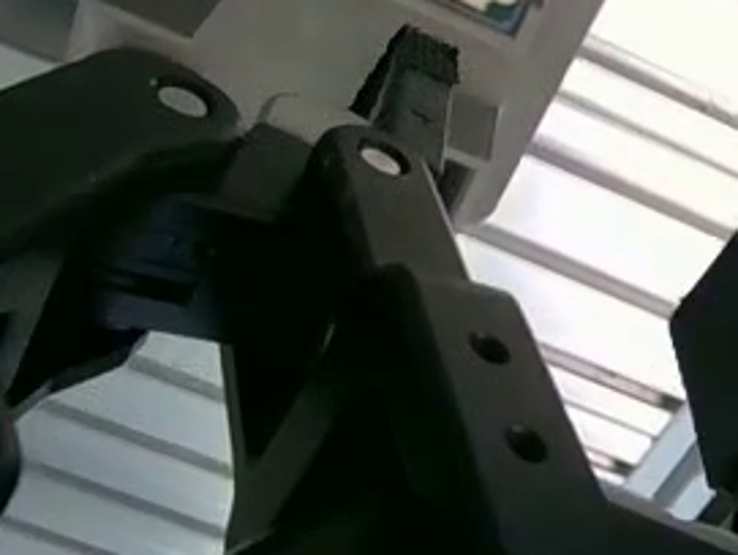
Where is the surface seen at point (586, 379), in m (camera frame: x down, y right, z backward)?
(0.040, 0.086, -0.419)

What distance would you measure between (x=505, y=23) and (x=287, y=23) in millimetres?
71

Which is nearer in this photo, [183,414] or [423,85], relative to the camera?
[423,85]

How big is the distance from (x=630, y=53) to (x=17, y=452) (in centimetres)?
30.0

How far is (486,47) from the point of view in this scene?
338 millimetres

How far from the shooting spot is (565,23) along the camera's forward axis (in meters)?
0.33

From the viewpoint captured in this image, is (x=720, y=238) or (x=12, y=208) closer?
(x=12, y=208)

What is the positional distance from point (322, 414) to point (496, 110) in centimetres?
25.9

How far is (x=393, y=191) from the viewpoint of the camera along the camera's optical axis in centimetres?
10.9

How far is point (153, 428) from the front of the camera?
1.534 feet

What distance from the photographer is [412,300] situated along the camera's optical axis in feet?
0.30

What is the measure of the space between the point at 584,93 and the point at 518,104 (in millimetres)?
23

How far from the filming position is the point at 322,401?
3.92 inches

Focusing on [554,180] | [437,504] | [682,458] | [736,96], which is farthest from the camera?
[682,458]

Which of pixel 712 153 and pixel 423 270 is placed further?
pixel 712 153

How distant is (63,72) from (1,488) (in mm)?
51

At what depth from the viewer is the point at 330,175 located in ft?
0.36

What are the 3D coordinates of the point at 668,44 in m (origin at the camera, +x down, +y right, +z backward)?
(-0.075, 0.096, -0.335)

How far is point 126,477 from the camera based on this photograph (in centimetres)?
48.7

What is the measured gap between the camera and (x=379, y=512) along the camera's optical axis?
0.268 ft

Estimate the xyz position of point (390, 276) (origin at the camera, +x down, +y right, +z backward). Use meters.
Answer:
(0.000, 0.002, -0.095)

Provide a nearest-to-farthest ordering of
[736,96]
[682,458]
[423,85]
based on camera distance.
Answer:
[423,85]
[736,96]
[682,458]
